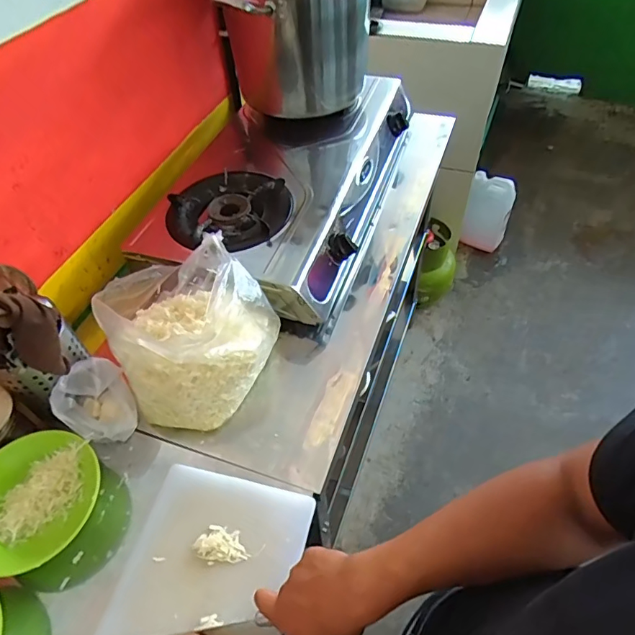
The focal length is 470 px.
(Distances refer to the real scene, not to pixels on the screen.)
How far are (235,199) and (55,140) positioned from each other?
0.29 m

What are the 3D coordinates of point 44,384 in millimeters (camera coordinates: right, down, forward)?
(-374, 91, 650)

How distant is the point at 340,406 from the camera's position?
69.7 centimetres

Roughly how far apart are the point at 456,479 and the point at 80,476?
109.7 cm

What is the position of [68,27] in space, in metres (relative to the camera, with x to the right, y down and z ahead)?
(-0.375, -0.436, 0.714)

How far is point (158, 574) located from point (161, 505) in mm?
83

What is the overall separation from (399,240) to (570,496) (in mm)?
654

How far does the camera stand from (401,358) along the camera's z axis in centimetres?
166.1

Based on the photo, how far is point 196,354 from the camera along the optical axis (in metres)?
0.62

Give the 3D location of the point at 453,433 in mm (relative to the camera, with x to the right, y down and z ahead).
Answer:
(428, 364, 1494)

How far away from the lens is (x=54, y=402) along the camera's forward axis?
63.0 centimetres

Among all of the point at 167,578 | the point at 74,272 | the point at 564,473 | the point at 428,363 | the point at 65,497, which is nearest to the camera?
the point at 564,473

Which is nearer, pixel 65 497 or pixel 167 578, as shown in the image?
pixel 167 578

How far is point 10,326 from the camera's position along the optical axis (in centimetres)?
57.4

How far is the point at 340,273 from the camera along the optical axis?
0.82m

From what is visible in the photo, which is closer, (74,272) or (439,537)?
(439,537)

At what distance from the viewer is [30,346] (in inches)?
22.83

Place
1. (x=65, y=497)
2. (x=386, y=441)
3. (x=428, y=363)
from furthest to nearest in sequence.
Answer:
(x=428, y=363), (x=386, y=441), (x=65, y=497)

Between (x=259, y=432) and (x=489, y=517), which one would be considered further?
(x=259, y=432)

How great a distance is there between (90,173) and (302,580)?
70.6 cm

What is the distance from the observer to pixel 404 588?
426mm

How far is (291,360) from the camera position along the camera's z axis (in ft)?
2.82

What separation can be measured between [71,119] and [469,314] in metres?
1.43
